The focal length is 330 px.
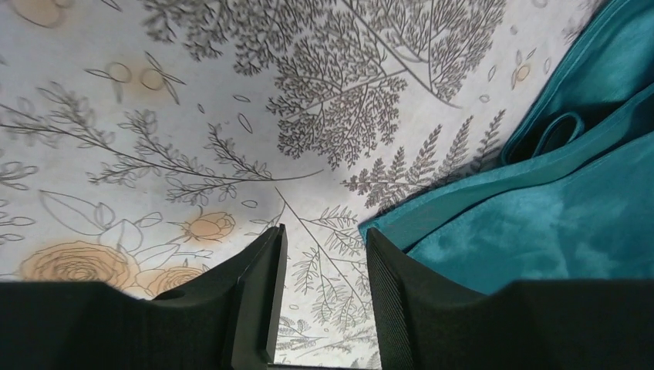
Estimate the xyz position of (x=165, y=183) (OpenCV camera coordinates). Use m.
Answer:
(-0.063, -0.002, 0.127)

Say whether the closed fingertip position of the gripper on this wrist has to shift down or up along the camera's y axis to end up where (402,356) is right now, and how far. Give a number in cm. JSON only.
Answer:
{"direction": "down", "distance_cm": 1.8}

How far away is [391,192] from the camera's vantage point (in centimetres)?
17.4

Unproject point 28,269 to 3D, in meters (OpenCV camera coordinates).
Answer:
(-0.117, 0.032, 0.128)

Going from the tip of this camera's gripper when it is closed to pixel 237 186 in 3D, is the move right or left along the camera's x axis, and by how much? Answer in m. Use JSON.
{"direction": "left", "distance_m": 0.036}

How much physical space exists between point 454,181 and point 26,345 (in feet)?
0.60

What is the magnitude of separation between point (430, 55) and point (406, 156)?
0.157 feet

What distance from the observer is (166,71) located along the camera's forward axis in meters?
0.10

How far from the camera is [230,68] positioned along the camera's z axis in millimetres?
110

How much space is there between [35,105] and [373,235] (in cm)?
11.7

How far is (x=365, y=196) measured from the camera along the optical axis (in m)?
0.17

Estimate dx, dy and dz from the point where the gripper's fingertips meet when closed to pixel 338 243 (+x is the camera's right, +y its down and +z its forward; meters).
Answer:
(0.007, 0.011, 0.035)

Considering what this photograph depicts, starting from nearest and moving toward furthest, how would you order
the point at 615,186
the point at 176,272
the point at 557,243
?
the point at 176,272
the point at 615,186
the point at 557,243

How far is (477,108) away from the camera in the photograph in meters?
0.16

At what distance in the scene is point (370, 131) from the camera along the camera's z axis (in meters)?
0.14

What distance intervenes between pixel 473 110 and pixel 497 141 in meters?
0.03

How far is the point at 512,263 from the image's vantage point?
26.8 cm

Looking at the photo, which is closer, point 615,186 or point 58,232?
point 58,232

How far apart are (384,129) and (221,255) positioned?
0.10 metres

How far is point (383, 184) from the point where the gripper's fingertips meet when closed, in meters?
0.04

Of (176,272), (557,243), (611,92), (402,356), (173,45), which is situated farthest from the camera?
(557,243)

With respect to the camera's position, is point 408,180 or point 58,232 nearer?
point 58,232

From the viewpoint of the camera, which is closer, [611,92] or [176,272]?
[176,272]

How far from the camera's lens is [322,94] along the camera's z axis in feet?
0.42

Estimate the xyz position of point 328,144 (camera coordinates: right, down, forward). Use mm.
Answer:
(0, -19, 142)

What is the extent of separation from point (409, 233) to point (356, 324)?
9.4cm

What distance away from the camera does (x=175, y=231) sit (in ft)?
0.47
